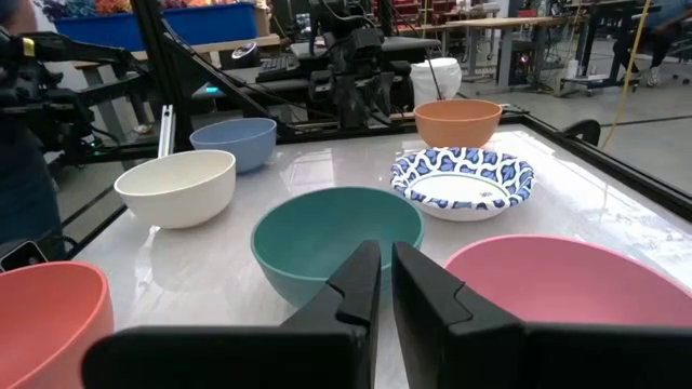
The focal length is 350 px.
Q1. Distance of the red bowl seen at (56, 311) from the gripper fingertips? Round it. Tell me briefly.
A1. About 0.30m.

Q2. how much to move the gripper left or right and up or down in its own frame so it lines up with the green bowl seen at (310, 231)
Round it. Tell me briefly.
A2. Shift 0.05m to the left and 0.10m down.

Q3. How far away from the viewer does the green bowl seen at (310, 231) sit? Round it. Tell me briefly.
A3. It's roughly 0.36m from the lens.

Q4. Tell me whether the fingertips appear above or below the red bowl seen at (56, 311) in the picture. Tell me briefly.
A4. The fingertips appear above the red bowl seen at (56, 311) in the picture.

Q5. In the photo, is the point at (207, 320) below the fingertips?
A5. Yes.

